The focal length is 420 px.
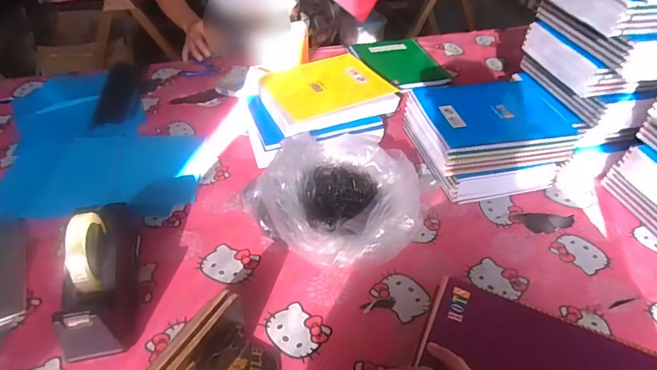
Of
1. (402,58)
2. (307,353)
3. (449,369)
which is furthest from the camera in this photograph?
(402,58)

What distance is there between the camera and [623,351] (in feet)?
1.49

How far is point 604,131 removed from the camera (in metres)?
0.81

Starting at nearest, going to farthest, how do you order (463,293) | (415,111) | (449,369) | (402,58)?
1. (449,369)
2. (463,293)
3. (415,111)
4. (402,58)

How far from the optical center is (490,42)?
4.472 feet

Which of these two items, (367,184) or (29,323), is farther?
(367,184)

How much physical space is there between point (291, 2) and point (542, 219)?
899 millimetres

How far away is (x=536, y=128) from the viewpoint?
780mm

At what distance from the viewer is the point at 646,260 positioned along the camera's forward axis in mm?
699

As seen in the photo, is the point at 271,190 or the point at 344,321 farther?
the point at 271,190

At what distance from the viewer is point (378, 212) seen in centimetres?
64.4

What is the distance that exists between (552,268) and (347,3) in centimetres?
137.0

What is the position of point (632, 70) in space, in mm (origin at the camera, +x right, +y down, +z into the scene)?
(583, -220, 814)

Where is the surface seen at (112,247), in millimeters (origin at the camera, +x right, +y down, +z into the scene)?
(-303, 88, 596)

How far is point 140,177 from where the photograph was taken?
830 millimetres

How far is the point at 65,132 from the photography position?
929mm

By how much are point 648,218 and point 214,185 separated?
2.595 feet

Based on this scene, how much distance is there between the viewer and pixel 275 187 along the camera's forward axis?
0.70m

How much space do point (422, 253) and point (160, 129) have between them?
2.090 ft

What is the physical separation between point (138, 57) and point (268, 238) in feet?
6.70

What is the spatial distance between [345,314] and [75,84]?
3.137ft

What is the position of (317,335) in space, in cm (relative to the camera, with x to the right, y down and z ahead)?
(-1.5, 20.9, 59.0)
